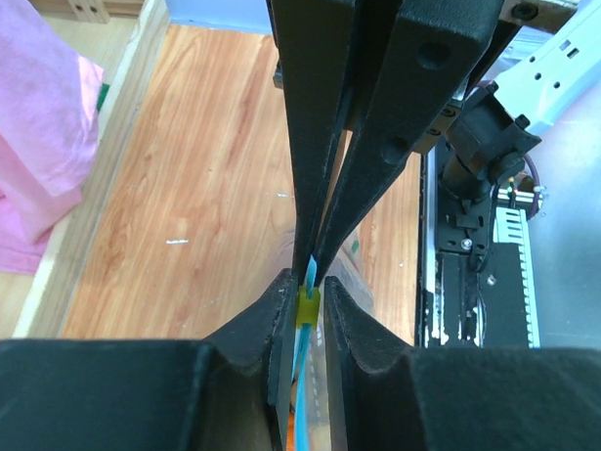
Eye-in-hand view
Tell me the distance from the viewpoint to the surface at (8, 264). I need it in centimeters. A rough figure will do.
about 45 centimeters
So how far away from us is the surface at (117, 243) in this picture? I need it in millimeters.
about 470 millimeters
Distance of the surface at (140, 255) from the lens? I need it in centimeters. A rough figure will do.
about 46 centimeters
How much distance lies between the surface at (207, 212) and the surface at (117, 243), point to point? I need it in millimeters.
about 114 millimeters
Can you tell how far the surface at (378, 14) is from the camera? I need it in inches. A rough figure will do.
about 4 inches
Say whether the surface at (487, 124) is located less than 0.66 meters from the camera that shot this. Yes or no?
yes
